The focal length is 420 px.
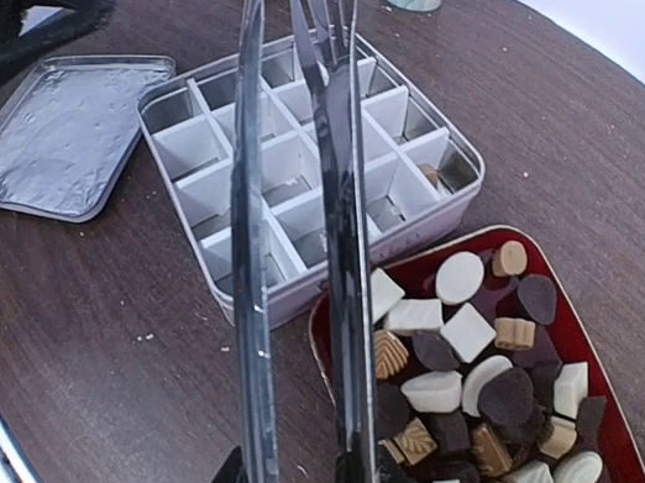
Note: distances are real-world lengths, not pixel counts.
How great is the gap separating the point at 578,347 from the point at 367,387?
236 millimetres

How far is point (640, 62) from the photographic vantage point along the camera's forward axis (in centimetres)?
41.0

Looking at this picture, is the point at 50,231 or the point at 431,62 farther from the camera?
the point at 431,62

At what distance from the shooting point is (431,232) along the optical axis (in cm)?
26.2

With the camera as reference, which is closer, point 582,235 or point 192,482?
point 192,482

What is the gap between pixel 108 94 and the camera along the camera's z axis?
34.6 centimetres

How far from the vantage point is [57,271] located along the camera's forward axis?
0.864 feet

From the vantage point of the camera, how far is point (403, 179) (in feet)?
0.852

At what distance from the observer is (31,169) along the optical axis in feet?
0.989

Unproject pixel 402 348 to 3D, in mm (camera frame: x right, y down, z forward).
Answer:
(45, 60, 229)

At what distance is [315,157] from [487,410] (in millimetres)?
178

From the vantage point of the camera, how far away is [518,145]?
33.2cm

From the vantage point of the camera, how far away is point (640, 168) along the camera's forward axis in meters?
0.332

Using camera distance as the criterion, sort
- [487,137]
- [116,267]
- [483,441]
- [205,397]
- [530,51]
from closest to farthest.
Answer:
[483,441] < [205,397] < [116,267] < [487,137] < [530,51]

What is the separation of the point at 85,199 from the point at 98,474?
0.655 ft

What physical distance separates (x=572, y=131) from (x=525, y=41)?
0.145 meters

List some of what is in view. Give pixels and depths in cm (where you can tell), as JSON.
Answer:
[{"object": "red tray", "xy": [613, 440], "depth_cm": 20.9}, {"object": "white compartment tin", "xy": [310, 156]}, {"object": "chocolate", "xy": [483, 398], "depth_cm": 20.5}]

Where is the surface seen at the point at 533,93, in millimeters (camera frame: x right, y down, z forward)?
(213, -148, 368)
